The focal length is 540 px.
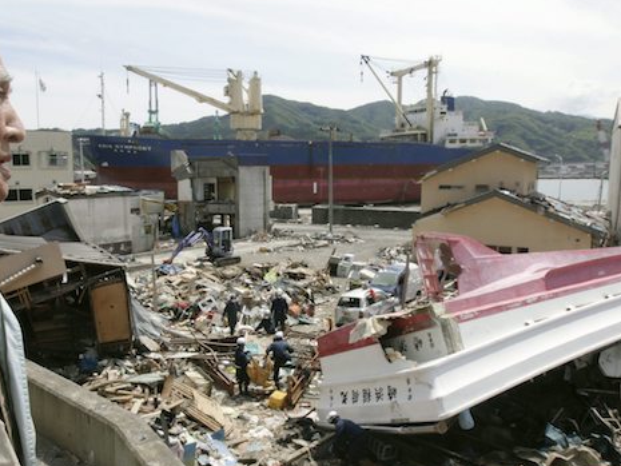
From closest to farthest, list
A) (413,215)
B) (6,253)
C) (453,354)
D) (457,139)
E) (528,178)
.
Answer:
1. (453,354)
2. (6,253)
3. (528,178)
4. (413,215)
5. (457,139)

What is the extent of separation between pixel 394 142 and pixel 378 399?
143 feet

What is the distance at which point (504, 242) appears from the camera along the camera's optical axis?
2039 centimetres

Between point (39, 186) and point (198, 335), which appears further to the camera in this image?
point (39, 186)

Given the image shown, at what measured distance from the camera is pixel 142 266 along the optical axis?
2065 cm

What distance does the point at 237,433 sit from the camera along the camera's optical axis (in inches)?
318

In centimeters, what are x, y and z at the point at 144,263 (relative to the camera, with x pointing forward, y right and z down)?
(2152, -672, 127)

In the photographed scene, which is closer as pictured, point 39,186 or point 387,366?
point 387,366

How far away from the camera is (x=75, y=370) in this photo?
9.88m

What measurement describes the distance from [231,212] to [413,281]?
14.3 meters

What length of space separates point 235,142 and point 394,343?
1504 inches

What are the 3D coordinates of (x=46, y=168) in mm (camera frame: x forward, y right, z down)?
(27129, -13420, -3203)

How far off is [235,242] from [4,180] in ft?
89.6

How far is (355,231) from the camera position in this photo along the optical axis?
33909 mm

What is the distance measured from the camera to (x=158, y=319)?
12490 mm

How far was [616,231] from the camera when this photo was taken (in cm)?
2499

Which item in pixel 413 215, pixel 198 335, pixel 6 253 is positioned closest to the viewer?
pixel 6 253

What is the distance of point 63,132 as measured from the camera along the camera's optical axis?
27.7 meters

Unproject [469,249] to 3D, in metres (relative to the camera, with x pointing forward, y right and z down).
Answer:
(10.14, 2.94, 0.32)

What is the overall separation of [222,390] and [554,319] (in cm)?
593

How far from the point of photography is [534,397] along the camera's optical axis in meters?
8.22

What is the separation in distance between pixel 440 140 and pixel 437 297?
45.4 m
